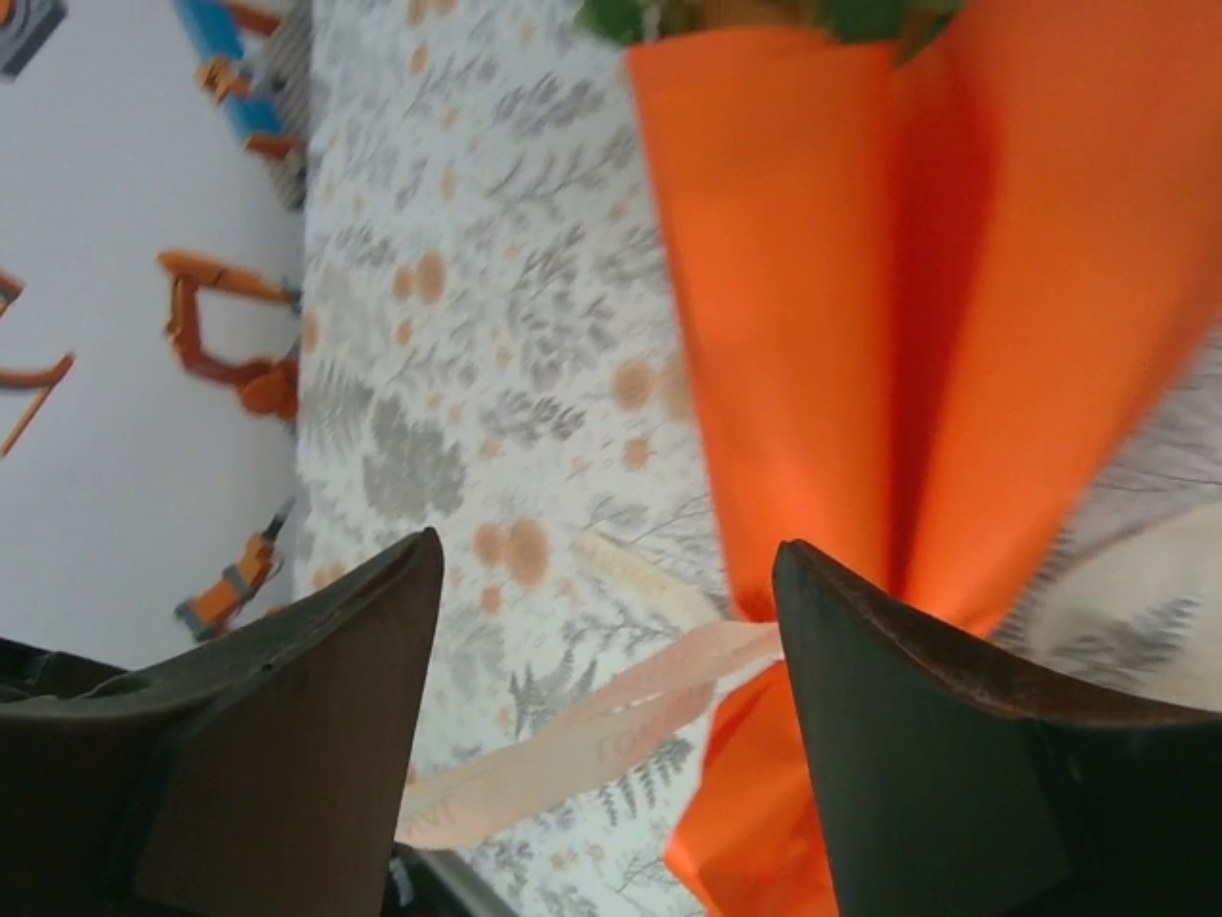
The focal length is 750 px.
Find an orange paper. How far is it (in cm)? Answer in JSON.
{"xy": [944, 272], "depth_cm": 23.8}
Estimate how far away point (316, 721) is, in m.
0.086
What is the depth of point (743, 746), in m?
0.280
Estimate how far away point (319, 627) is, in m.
0.095
